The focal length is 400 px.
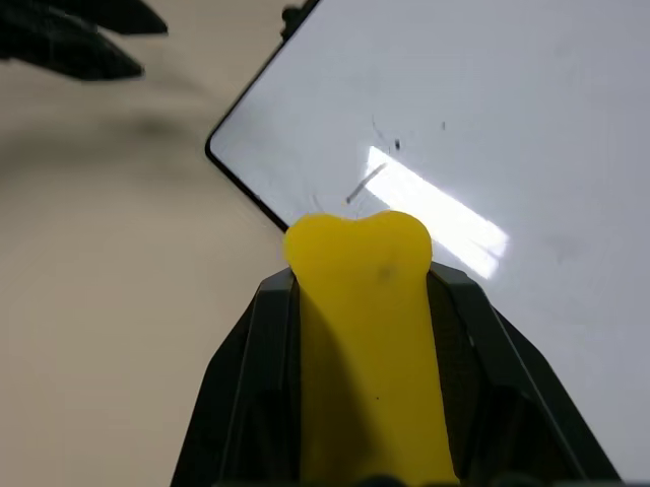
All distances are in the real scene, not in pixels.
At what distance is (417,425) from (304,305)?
33mm

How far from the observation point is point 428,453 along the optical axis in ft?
0.25

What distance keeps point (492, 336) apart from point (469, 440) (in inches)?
0.70

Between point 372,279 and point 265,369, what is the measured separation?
3.6 cm

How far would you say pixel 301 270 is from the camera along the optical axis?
3.58 inches

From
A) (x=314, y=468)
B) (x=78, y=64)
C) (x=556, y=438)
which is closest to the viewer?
(x=556, y=438)

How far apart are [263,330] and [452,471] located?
4.4 cm

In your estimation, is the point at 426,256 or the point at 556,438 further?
the point at 426,256

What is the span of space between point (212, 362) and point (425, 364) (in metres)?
0.04

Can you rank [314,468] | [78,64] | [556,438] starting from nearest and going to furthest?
[556,438] < [314,468] < [78,64]

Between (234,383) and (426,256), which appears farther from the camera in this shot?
(426,256)

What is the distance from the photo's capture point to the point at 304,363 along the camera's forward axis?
84mm

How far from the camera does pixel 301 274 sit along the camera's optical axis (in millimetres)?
90

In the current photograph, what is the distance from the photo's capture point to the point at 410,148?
0.19 meters

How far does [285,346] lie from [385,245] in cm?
3.7

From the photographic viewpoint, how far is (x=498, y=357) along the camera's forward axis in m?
0.06

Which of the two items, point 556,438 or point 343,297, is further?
point 343,297

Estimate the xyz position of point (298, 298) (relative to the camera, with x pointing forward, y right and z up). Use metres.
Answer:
(0.087, -0.005, -0.012)

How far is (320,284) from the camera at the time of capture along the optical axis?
0.293ft

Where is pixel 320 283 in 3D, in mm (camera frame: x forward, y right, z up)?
(90, 0, -9)

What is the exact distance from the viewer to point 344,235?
9.3 centimetres

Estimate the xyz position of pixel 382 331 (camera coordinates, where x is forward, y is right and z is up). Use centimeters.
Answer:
(8.5, 1.3, -1.9)

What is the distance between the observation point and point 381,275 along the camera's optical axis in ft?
0.29
